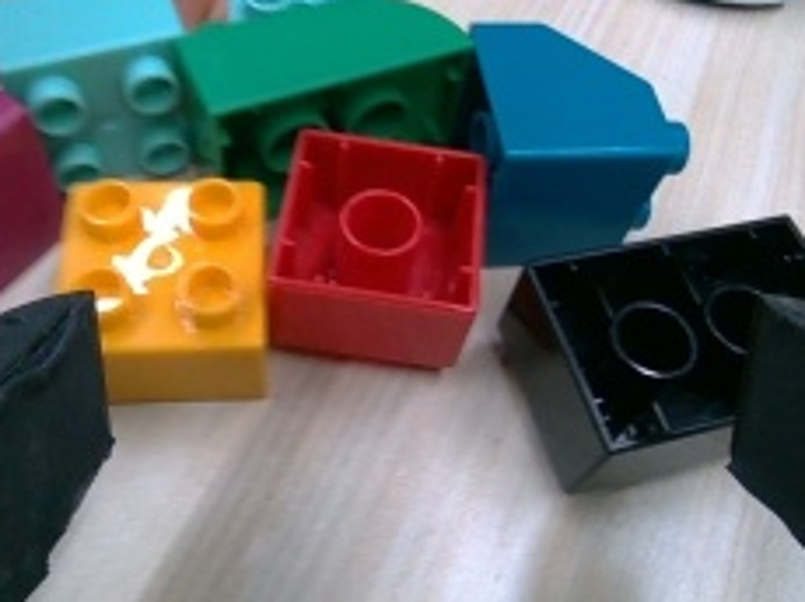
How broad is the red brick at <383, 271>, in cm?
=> 3.3
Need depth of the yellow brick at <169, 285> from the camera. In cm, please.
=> 11.9
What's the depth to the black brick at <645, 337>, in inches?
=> 4.8
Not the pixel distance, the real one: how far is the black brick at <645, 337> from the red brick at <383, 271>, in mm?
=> 44
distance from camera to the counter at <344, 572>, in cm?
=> 11.5
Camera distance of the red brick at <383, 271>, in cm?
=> 12.2
